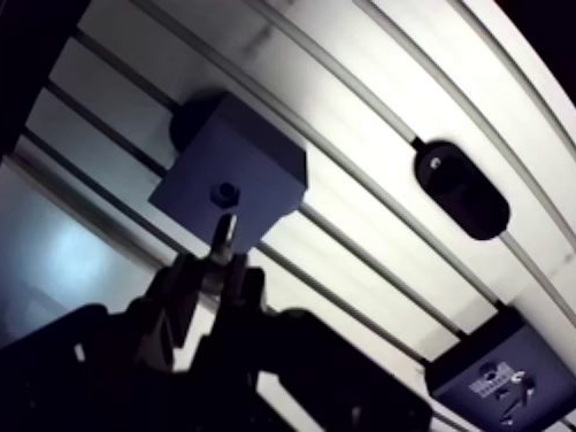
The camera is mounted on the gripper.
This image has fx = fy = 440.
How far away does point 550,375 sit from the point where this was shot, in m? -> Estimated at 0.437 m.
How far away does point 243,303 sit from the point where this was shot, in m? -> Estimated at 0.134 m.
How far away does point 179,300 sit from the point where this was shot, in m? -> Estimated at 0.144 m.
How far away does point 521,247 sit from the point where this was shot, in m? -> Estimated at 0.366 m.
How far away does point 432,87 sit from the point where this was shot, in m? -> Estimated at 0.307 m.
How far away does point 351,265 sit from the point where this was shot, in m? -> Estimated at 0.379 m.
